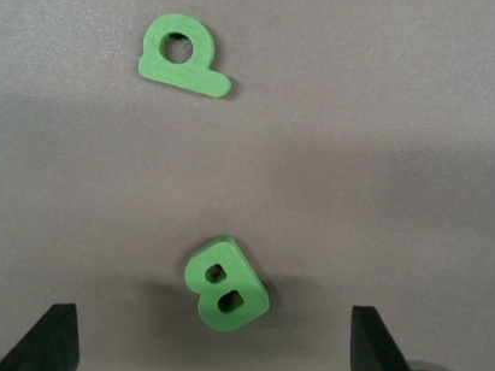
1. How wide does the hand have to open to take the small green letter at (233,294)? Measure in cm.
Around 2.2 cm, I'd say.
